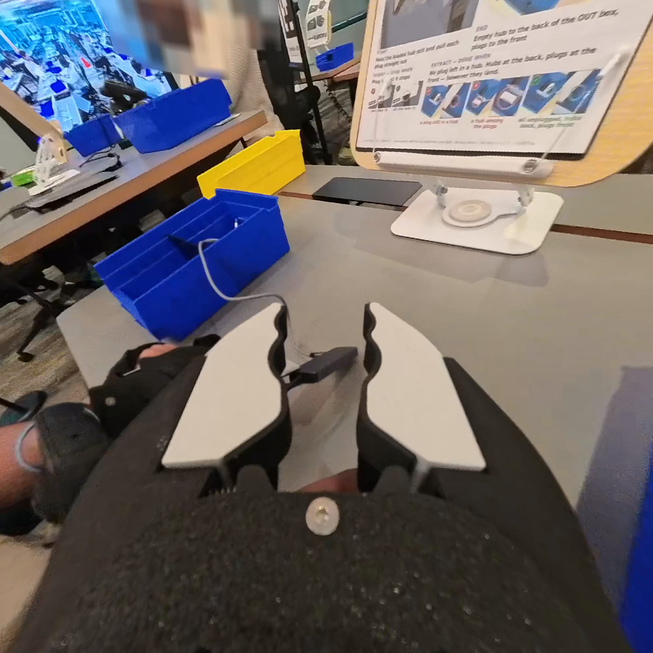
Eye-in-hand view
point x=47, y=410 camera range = 17 centimetres.
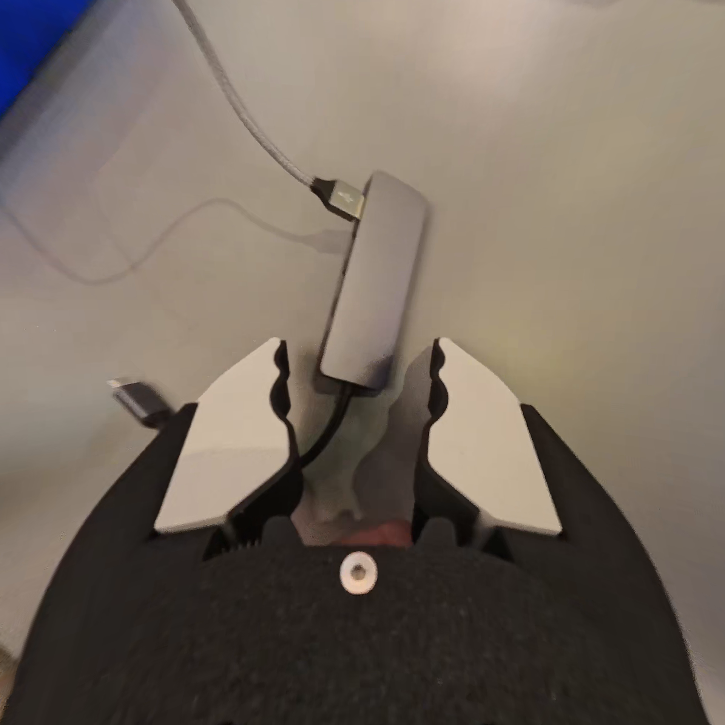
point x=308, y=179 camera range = 14 centimetres.
